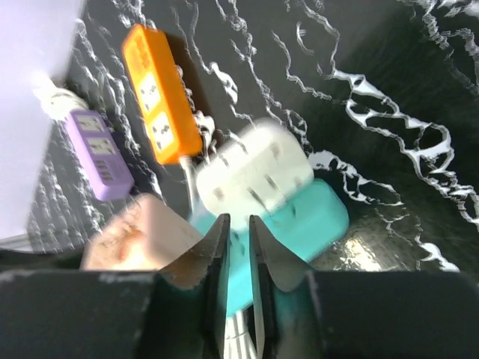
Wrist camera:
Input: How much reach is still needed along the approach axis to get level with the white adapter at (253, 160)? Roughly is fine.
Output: Still 4 cm.
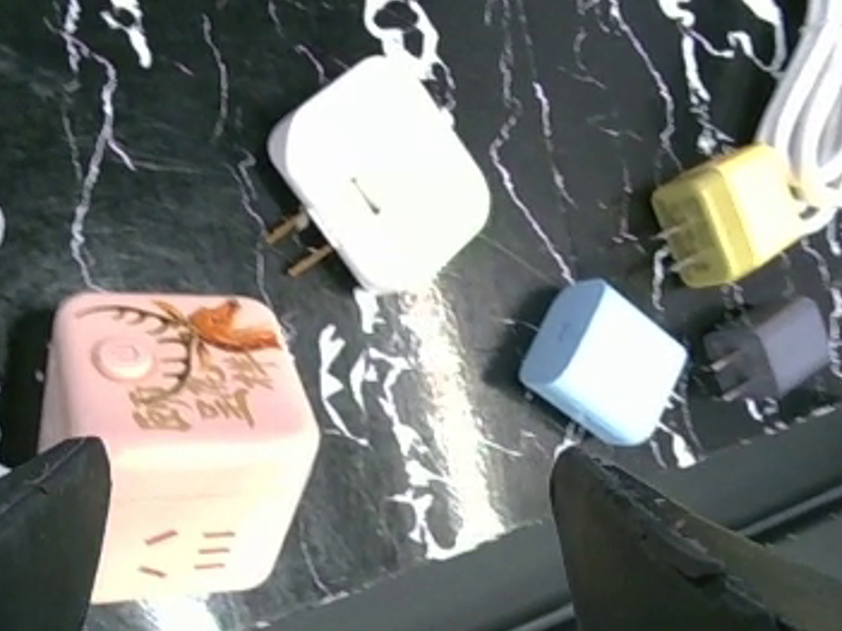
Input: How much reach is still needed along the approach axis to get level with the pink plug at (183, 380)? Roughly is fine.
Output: Still 5 cm.
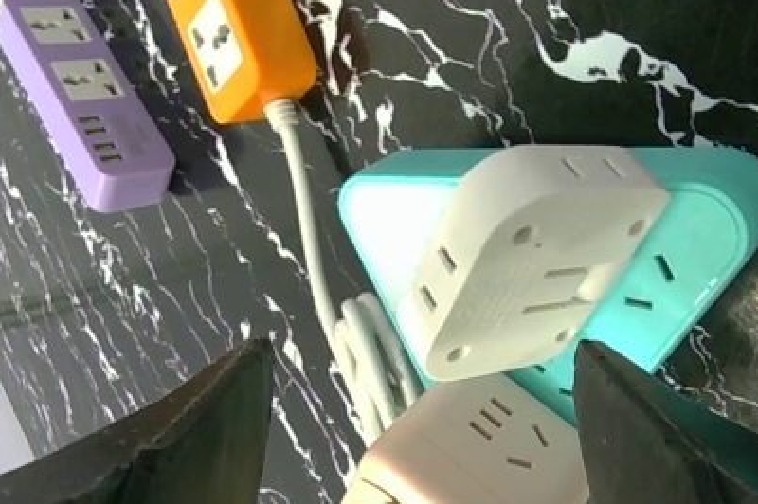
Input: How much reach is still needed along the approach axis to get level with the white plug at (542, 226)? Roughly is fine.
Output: Still 3 cm.
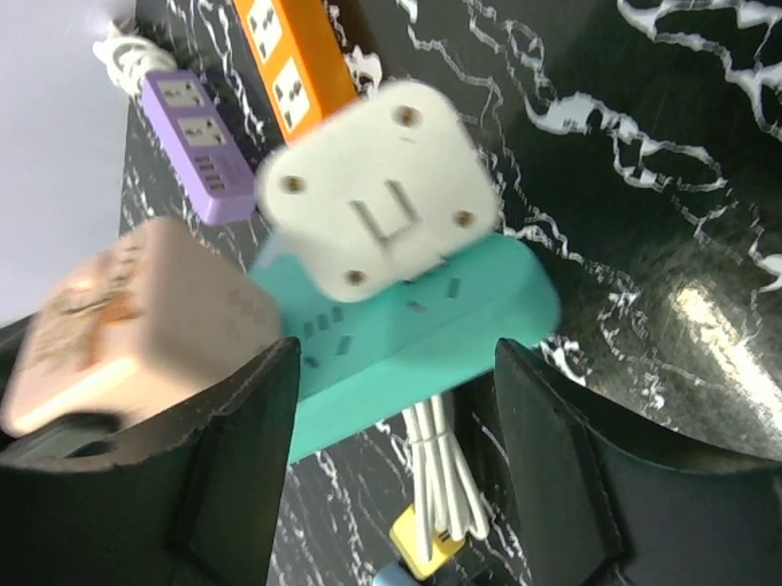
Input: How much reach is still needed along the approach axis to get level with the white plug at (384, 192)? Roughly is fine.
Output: Still 4 cm.
